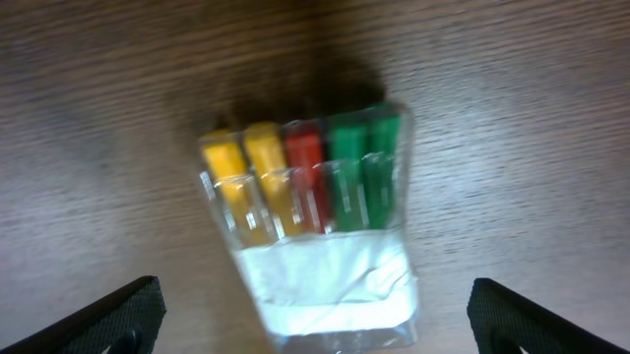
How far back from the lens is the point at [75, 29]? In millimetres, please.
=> 95 millimetres.
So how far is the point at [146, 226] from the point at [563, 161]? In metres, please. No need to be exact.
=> 0.18 metres.
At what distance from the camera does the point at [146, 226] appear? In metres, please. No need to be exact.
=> 0.14 metres.
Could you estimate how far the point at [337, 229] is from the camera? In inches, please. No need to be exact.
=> 4 inches.
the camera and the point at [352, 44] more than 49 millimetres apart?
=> Yes.
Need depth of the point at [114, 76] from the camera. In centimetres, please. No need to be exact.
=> 10 centimetres.
